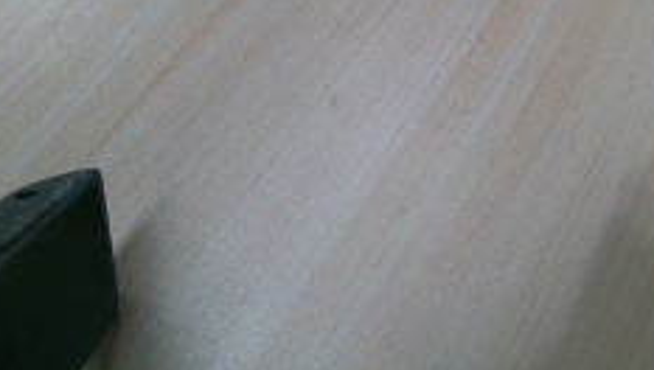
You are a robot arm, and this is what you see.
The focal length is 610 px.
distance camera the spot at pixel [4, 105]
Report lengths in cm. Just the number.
11.7

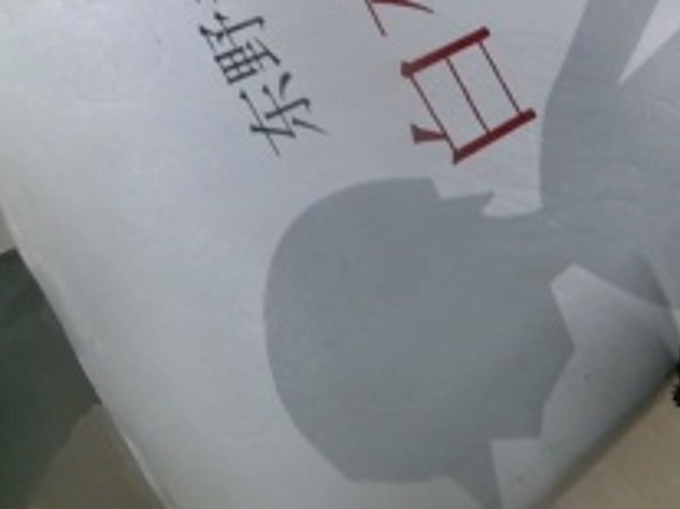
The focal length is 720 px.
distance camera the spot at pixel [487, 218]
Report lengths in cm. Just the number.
8.5

